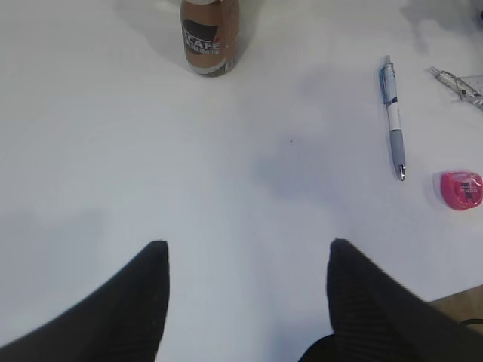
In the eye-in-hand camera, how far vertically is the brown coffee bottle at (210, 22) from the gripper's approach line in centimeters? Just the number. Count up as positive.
8
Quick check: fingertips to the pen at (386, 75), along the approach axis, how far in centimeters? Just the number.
33
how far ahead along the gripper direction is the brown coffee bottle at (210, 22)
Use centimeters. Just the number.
25
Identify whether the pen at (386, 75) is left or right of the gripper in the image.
right
